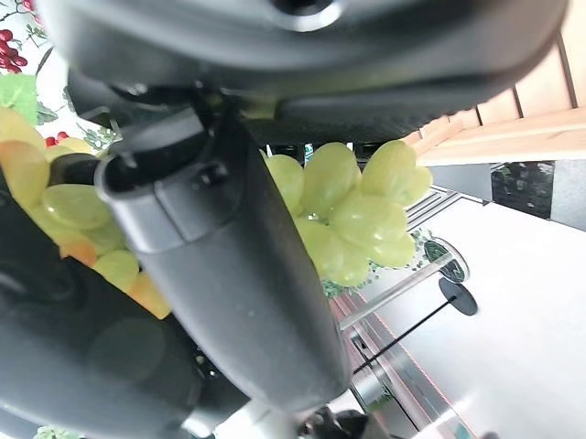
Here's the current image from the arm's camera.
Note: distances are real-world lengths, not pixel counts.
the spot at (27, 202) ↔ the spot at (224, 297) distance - 9.7 centimetres.
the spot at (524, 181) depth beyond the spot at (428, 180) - 33.5 centimetres.
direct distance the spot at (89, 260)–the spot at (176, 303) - 7.4 centimetres.
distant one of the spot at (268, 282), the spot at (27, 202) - The spot at (27, 202).
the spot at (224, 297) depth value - 6.3 centimetres.
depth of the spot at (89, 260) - 11.3 centimetres.
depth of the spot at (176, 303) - 6.4 centimetres.
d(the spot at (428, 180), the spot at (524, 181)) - 47.3 centimetres.
